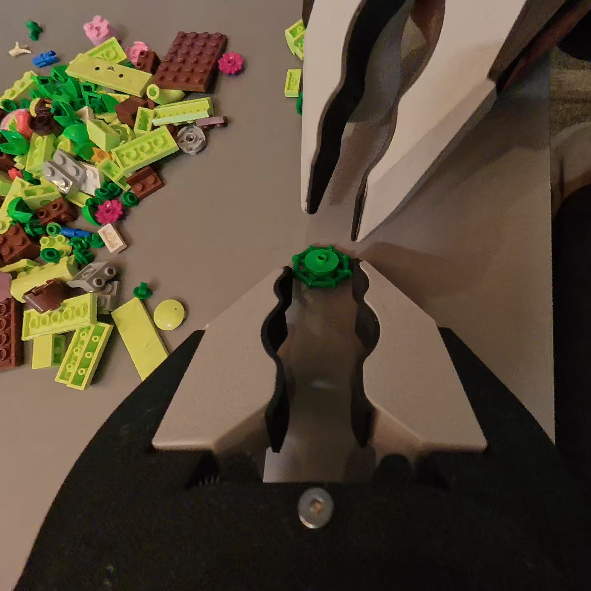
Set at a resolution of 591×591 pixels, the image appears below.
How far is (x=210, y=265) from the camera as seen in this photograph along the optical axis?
16.5 cm

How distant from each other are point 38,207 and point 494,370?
250 mm

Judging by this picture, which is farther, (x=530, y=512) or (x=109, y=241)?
(x=109, y=241)

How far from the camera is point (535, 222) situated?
0.461 ft

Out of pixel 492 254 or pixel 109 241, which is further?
pixel 109 241

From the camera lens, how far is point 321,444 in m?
0.135

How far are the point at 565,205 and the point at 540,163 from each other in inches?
1.16

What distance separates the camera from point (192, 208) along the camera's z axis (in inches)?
6.88

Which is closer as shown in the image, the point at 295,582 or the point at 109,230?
the point at 295,582

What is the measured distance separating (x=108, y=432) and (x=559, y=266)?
0.629 feet

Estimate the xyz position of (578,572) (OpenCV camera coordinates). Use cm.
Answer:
(4.4, 4.2, 4.2)

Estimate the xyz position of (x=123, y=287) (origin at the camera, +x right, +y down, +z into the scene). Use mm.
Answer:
(-90, -4, 170)

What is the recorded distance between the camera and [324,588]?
4.1cm

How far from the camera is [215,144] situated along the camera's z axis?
182 mm

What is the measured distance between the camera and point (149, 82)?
18.9cm

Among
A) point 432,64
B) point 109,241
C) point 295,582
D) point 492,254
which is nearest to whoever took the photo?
point 295,582

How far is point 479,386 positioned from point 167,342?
140 millimetres

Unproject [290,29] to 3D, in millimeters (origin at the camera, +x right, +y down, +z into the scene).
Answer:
(-2, -153, 179)

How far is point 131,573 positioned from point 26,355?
0.171 m

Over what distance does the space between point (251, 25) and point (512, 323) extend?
0.234 metres

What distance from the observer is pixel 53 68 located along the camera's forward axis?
0.204 meters

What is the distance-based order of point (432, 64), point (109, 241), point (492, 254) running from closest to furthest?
point (432, 64), point (492, 254), point (109, 241)

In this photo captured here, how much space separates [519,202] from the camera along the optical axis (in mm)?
144
